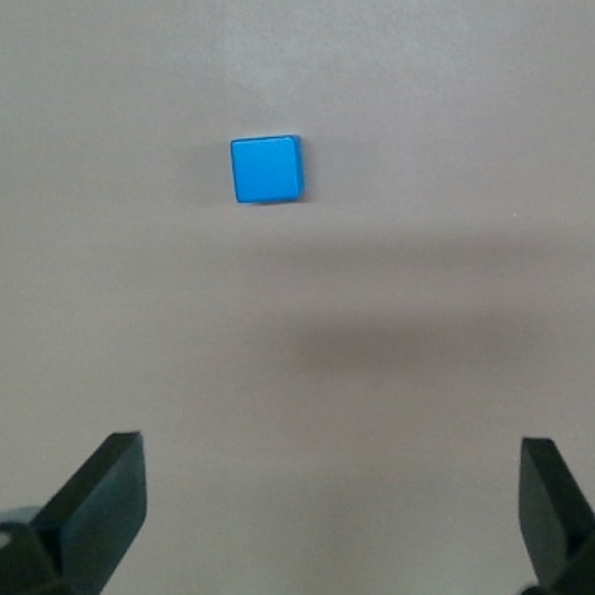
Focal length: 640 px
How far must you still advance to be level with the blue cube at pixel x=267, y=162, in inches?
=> 13.8 inches
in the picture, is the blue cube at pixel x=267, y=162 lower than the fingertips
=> no
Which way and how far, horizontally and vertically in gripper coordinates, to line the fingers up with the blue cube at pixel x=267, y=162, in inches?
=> 2.9 inches to the left and 2.5 inches up
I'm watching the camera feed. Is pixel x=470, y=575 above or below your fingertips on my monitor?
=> below
